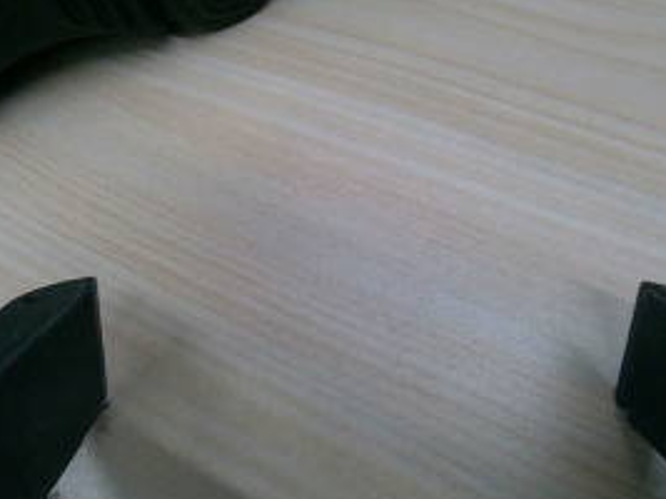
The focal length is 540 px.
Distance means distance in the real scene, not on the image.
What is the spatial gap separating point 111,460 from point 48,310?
0.038m

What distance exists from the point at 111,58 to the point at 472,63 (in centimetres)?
9.3

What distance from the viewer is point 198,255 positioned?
0.113m

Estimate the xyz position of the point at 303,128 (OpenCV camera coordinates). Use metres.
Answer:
(-0.007, -0.029, 0.128)

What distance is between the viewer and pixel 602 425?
0.098 metres

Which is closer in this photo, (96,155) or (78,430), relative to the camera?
(78,430)

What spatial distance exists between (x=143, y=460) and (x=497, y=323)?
0.071 m

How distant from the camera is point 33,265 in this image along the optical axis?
111mm

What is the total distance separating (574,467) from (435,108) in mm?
82

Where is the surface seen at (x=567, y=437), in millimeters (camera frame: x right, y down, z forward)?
(41, 33, 97)

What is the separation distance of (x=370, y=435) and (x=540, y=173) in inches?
2.71

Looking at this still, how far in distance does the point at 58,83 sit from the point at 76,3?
0.025 m

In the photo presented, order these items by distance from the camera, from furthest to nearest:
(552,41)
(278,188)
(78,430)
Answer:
1. (552,41)
2. (278,188)
3. (78,430)

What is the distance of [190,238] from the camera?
4.50 inches

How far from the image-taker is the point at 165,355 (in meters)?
0.102

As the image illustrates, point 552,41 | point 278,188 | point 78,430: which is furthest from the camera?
point 552,41

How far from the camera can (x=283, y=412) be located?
0.098 meters

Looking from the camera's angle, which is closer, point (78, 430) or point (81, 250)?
point (78, 430)

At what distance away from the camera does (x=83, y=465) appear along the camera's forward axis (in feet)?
0.305

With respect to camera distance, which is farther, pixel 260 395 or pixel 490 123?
pixel 490 123

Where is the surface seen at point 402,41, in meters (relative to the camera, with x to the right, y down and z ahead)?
(0.018, -0.054, 0.142)

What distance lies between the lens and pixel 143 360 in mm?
102

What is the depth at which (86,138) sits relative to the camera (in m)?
0.126
